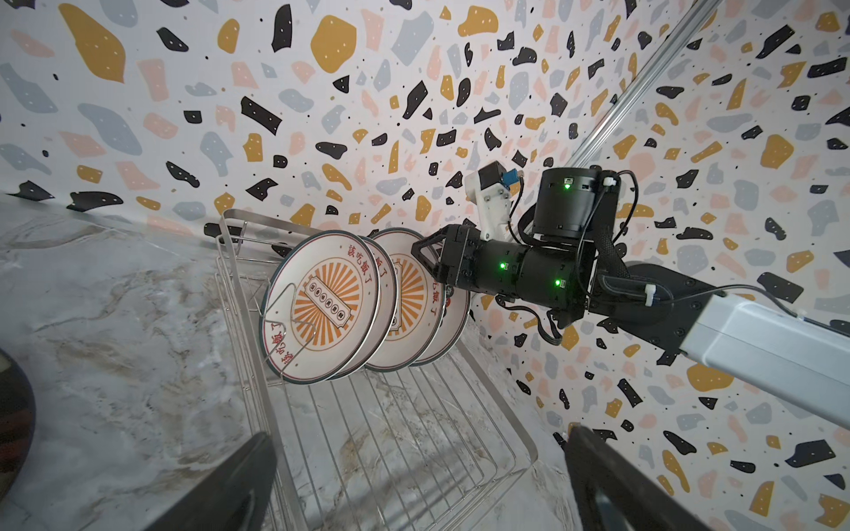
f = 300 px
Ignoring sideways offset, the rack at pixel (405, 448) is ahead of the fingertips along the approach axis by 196 mm.
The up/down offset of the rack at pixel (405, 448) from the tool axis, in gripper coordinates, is 285 mm down.
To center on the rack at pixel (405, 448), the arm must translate left.
